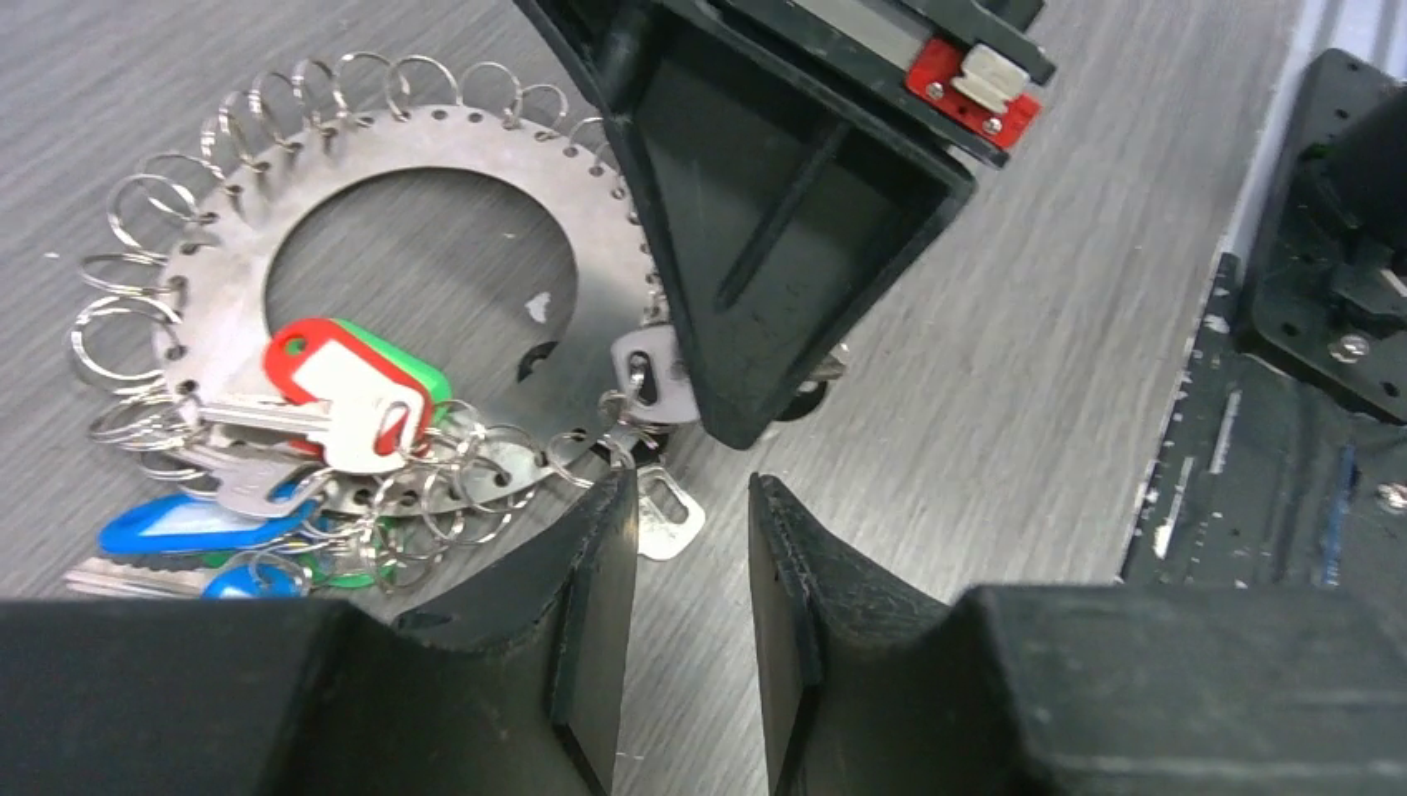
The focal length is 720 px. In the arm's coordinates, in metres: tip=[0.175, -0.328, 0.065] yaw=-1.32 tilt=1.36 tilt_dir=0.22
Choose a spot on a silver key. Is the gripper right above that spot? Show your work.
Silver key: at (666, 534)
Going straight down, the gripper lands at: (660, 553)
Gap right in the image ≈ 0.001 m
Gap up in the image ≈ 0.006 m
Image right, in the arm's axes = (cos(yaw), sin(yaw)) = (cos(-1.32), sin(-1.32)) = (0.248, -0.969)
Image up, in the arm's axes = (-sin(yaw), cos(yaw)) = (0.969, 0.248)
Move = gap right · image right + gap up · image up = 0.001 · (0.248, -0.969) + 0.006 · (0.969, 0.248) = (0.006, 0.001) m
Target = tip + move = (0.175, -0.328) + (0.006, 0.001) = (0.181, -0.327) m
Distance to move = √(0.006² + 0.001²) = 0.006 m
Lined up (within 0.02 m)? 0.006 < 0.02, so yes
